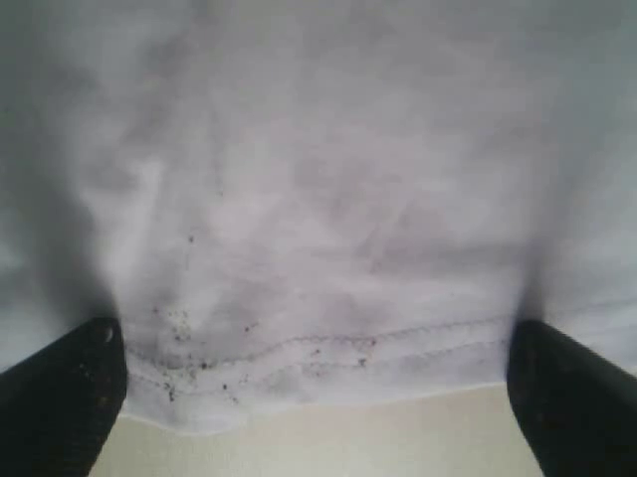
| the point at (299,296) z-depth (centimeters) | 11 |
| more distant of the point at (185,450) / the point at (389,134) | point at (185,450) |
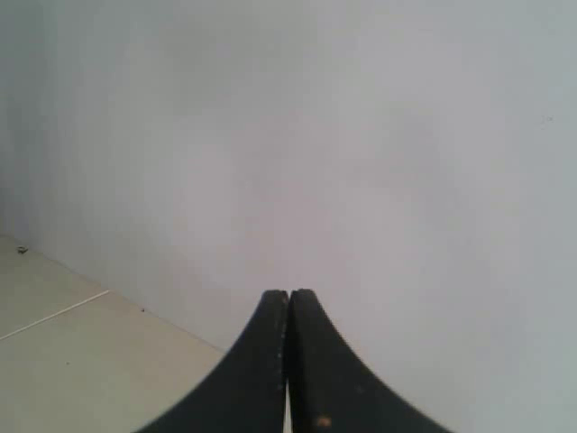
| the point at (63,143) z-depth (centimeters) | 97 |
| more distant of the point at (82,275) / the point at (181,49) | point at (82,275) |
